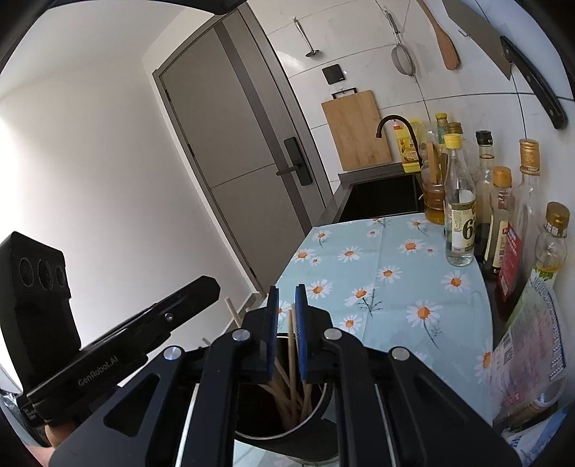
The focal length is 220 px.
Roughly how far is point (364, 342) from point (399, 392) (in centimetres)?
29.7

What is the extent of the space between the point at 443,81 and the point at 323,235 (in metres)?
0.623

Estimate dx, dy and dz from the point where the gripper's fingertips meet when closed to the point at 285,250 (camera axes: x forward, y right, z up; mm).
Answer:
(1469, 1, -53)

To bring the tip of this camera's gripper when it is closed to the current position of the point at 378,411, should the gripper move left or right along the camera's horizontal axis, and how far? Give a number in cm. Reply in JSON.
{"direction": "right", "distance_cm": 2.4}

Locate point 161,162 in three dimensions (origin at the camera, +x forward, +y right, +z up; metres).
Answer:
(1.323, -0.874, 0.534)

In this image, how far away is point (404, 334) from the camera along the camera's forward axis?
0.286 m

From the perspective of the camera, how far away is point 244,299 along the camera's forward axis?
74.96 inches

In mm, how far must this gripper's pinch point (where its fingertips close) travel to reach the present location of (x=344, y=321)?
282

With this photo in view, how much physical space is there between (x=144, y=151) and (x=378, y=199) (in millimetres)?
1486

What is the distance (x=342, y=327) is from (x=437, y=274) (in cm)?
21.5

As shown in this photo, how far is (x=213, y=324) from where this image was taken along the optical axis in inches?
61.67

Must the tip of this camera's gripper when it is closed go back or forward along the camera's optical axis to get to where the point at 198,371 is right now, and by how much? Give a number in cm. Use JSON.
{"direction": "back", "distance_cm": 6.4}

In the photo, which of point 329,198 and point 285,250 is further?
point 285,250

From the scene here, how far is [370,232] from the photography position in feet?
1.915

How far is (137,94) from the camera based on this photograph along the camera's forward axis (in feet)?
3.562

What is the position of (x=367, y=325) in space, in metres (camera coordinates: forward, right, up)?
(0.336, 0.139, -0.149)

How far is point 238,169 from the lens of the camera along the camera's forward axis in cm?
137.6

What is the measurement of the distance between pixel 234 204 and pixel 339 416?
1576mm

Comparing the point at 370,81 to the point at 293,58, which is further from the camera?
the point at 293,58

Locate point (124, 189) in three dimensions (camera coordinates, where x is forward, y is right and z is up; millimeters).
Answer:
(1087, -1002, 304)

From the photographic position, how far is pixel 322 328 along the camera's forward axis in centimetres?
8.8

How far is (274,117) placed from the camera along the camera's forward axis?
1083mm

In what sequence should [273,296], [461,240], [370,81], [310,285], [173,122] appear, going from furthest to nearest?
[173,122]
[370,81]
[310,285]
[461,240]
[273,296]

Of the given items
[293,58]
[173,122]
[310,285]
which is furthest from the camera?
[173,122]

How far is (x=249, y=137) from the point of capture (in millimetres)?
1217

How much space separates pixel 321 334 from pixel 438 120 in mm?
673
